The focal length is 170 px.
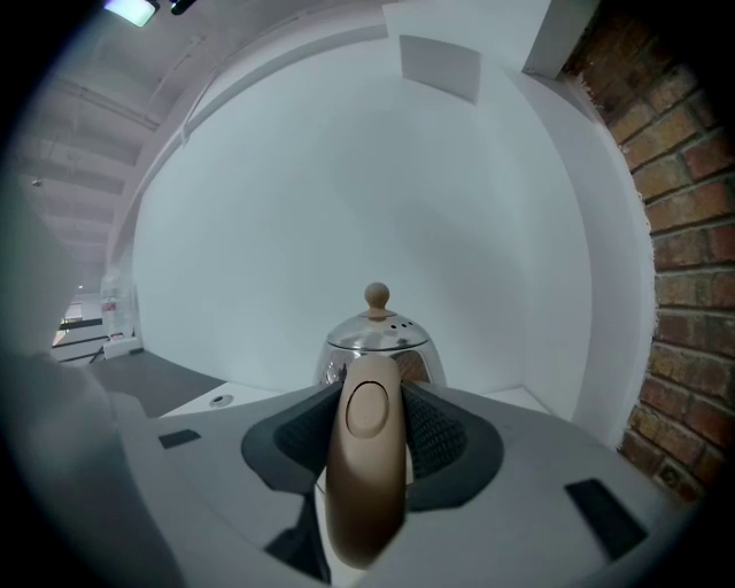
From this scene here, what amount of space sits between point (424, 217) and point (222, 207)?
589 mm

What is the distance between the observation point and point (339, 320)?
0.342 metres

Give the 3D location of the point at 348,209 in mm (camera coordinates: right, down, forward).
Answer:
(-42, -172, 332)

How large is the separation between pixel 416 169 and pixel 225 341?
2.173 feet

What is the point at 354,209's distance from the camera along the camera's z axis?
0.329 m

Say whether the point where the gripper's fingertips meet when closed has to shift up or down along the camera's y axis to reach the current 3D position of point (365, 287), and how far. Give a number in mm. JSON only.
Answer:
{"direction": "up", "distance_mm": 65}

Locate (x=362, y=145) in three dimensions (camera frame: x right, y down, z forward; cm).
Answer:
(-1.5, -33.6, 32.1)

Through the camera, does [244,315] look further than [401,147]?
Yes

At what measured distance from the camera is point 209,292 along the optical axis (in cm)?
42.9

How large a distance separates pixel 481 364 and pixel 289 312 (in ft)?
1.357

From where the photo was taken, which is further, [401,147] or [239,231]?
[239,231]

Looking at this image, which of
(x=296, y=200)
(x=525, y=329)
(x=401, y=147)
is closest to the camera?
(x=525, y=329)

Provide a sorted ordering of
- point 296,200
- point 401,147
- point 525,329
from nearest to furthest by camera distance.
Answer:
point 525,329 → point 401,147 → point 296,200

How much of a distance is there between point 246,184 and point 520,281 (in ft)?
2.349

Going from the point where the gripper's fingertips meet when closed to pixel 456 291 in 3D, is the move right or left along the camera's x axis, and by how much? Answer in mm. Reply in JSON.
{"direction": "right", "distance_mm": 165}

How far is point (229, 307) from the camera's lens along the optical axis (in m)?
0.409

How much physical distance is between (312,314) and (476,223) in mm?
369

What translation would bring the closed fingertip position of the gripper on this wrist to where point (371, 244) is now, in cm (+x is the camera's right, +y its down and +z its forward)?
(1.2, -14.8, 21.8)

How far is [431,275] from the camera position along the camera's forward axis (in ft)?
0.995

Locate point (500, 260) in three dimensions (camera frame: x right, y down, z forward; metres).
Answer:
(0.242, -0.063, 0.273)

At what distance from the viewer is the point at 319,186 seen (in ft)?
1.129

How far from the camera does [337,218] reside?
33.7 centimetres

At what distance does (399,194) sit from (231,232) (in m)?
0.460

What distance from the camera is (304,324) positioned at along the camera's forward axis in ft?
1.177

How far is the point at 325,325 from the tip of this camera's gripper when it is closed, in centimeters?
25.6

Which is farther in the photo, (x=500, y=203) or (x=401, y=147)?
(x=401, y=147)

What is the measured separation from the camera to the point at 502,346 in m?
0.279
